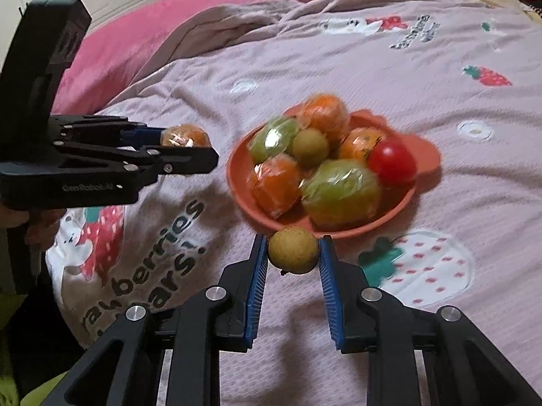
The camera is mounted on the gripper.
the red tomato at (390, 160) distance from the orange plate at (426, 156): 4 cm.
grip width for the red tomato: 3 cm.
